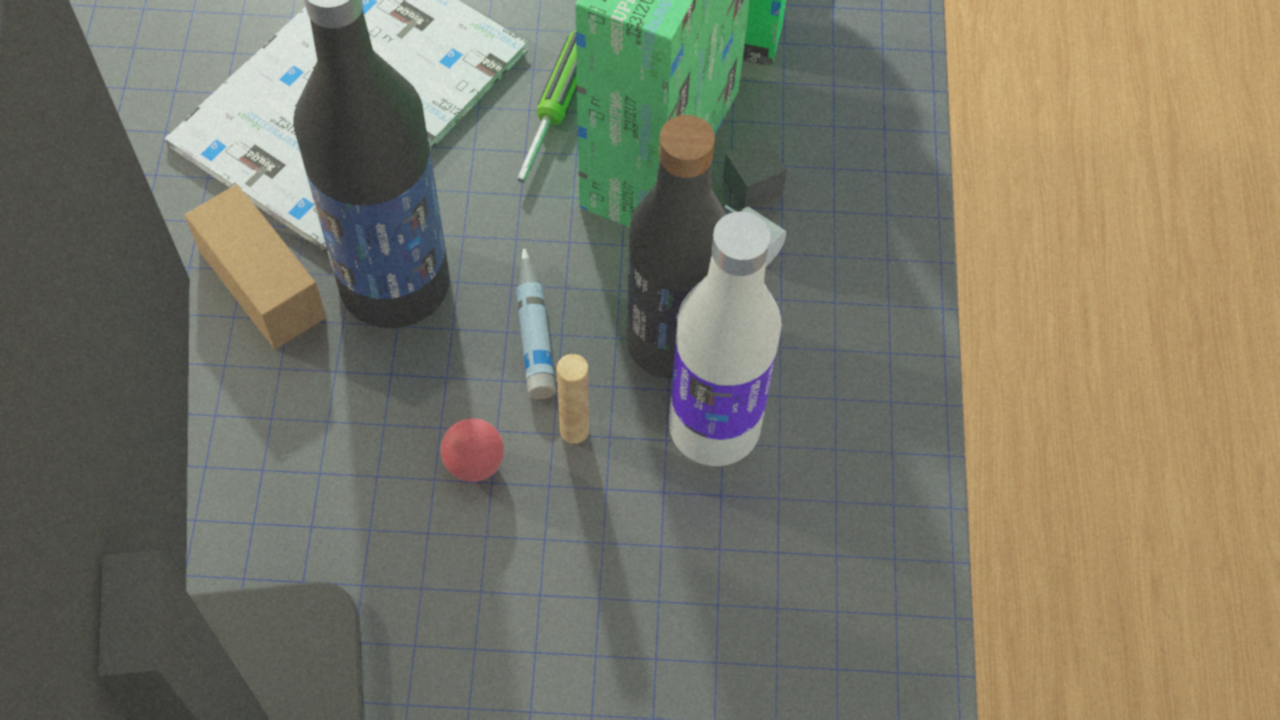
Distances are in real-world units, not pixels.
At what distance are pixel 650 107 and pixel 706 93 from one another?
9.5 centimetres

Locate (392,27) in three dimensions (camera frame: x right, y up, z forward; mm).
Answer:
(-182, 245, 1207)

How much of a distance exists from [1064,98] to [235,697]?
5.054ft

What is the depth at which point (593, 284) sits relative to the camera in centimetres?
112.0

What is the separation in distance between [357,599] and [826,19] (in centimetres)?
55.8

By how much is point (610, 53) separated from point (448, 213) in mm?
215

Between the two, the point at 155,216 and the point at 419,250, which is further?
the point at 419,250

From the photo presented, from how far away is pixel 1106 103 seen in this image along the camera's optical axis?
210.4 cm

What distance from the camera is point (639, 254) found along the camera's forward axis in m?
0.972

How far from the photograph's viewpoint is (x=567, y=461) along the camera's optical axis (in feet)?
3.470

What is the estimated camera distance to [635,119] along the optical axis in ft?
3.375

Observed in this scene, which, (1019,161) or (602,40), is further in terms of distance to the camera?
(1019,161)

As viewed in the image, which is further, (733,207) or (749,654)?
(733,207)

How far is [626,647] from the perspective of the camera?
39.39 inches

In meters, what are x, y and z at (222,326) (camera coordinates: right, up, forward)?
(-0.280, 0.022, 1.099)

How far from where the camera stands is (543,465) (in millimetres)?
1056

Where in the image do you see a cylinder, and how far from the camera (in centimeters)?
[573,398], 100.5 centimeters

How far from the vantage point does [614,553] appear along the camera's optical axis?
1.029m
